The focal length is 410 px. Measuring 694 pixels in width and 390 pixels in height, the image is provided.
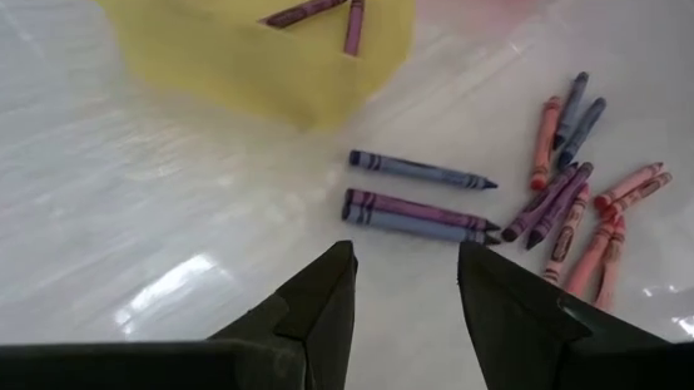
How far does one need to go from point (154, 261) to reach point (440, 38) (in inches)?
9.10

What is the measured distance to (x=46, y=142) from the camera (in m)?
0.175

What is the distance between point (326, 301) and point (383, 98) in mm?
192

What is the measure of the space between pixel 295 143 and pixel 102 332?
0.117 m

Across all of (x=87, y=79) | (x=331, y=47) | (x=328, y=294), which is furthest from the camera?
(x=331, y=47)

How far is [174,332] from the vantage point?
16.4 centimetres

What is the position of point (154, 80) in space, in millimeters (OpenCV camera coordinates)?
(-93, -55, 199)

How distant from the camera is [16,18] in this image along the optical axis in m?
0.191

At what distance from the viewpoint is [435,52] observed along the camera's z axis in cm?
27.7

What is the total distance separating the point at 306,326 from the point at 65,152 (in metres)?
0.163

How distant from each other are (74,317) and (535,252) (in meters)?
0.232

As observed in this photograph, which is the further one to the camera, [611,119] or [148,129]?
[611,119]

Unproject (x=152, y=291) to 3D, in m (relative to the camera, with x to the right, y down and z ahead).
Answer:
(-0.078, 0.039, 0.167)

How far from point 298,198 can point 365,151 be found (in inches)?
1.77

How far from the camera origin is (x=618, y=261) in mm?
248

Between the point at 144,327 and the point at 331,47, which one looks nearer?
the point at 144,327

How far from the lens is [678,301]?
0.866ft

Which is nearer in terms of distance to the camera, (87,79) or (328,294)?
(328,294)

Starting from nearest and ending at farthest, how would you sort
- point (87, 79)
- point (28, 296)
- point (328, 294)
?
point (328, 294), point (28, 296), point (87, 79)

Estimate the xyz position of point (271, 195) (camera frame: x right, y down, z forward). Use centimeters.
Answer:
(-3.6, 0.0, 19.9)

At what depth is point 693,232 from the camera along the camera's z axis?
29.7 cm

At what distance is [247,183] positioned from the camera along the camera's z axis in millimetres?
197

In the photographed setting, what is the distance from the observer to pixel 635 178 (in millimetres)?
284
